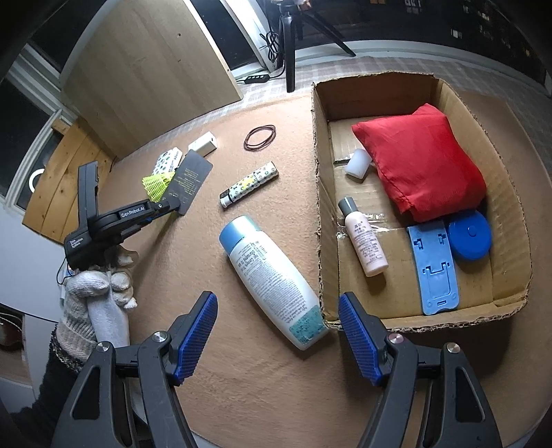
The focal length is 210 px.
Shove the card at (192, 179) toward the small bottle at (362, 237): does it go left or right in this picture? Right
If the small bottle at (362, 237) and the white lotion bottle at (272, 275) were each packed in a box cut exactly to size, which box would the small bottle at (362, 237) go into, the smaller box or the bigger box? The smaller box
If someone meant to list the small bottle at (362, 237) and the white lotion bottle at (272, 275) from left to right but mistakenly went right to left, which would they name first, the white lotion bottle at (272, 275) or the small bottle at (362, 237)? The small bottle
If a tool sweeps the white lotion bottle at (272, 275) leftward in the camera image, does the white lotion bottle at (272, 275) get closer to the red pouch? No
